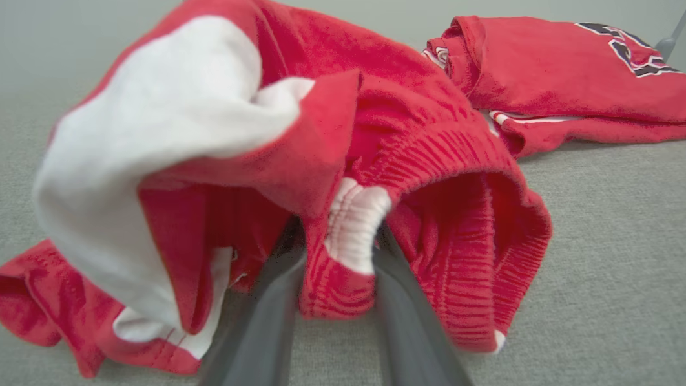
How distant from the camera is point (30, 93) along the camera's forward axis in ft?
1.101

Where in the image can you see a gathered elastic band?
(459, 213)

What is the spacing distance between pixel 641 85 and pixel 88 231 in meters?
0.347

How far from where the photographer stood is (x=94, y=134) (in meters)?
0.059

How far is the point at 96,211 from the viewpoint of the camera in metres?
0.065

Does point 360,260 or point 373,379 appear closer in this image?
point 360,260

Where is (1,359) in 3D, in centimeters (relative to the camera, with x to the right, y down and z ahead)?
(-16.2, 8.0, 13.4)

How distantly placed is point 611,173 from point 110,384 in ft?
0.966

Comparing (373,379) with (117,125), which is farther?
(373,379)

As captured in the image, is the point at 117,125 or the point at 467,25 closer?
the point at 117,125

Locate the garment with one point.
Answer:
(298,116)

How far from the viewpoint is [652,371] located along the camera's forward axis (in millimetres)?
129

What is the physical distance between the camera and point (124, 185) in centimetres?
6.1

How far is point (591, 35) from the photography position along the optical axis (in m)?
0.279

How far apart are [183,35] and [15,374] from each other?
178 millimetres

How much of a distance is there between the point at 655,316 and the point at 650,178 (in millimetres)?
102

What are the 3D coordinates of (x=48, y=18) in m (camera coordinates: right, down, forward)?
(-0.597, -0.355, 0.576)

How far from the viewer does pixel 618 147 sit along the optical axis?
0.734 feet

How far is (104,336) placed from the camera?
106 mm
